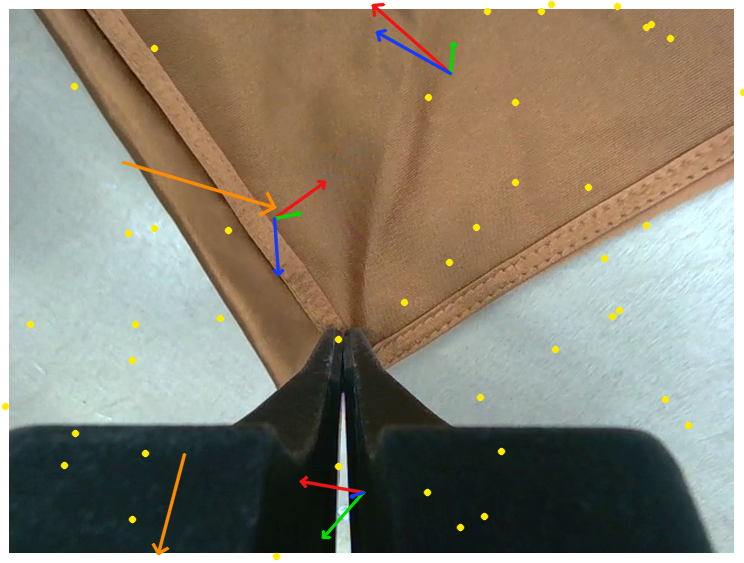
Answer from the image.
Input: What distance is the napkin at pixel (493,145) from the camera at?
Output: Around 14.6 centimeters.
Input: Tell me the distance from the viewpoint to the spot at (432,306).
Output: Around 15.9 centimeters.
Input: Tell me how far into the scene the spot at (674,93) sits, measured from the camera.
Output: Around 14.0 centimeters.
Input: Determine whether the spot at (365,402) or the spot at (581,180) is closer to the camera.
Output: The spot at (365,402).
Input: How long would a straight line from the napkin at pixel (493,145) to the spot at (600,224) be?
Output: Around 4.0 centimeters.
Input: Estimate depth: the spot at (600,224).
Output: Around 14.9 centimeters.
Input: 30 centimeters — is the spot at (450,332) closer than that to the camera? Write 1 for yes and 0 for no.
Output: 1
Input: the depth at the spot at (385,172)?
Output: Around 15.0 centimeters.
